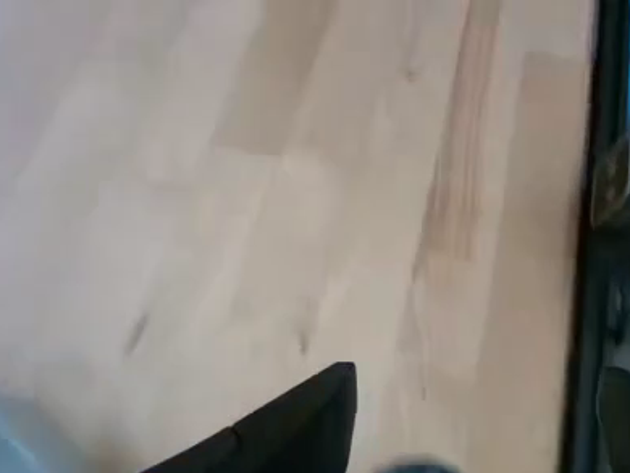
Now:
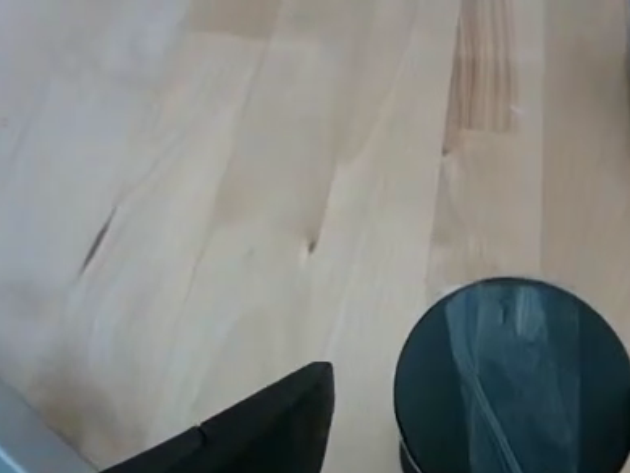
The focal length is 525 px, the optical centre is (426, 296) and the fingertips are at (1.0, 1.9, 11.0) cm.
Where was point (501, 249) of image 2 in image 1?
[449, 359]
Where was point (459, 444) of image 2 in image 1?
out of view
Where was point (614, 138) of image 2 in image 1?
[553, 267]
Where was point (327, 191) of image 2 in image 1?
[318, 301]
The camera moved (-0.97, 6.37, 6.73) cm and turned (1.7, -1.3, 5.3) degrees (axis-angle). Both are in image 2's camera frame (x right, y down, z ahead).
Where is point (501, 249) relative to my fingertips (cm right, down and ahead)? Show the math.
In image 1: (449, 359)
Lens distortion: small
With the camera's turn undone = (449, 359) rotated by (-1.7, 1.3, -5.3) degrees = (468, 372)
Disparity in y = 372 - 249 = 123 px
Pixels from centre = 372 - 296 = 76 px
Depth = (focal length × move down - pixels from centre × move ahead) / disparity = (525 × 6.37 - 76 × 6.73) / 123 = (3344.25 - 511.48) / 123 = 2832.77 / 123 = 23.0 cm
Right of the camera = (x - centre x) × depth / focal length = (501 - 426) × 23.0 / 525 = 3.3 cm
Down from the camera = (y - centre y) × depth / focal length = (249 - 296) × 23.0 / 525 = -2.1 cm
From the fingertips = (right, down, depth) - fingertips = (3.3, -2.1, 23.0) - (1.0, 1.9, 11.0) = (2.3, -4.0, 12.0) cm
Between the fingers? no
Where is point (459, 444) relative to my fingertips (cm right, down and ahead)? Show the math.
In image 1: out of view, so can't triangulate
Depth ≈ 9.8 cm
Right of the camera = (x - centre x) × depth / focal length = (459 - 426) × 9.8 / 525 = 0.6 cm
Down from the camera = (y - centre y) × depth / focal length = (444 - 296) × 9.8 / 525 = 2.8 cm
From the fingertips = (right, down, depth) - fingertips = (0.6, 2.8, 9.8) - (1.0, 1.9, 11.0) = (-0.4, 0.9, -1.2) cm
Between the fingers? yes
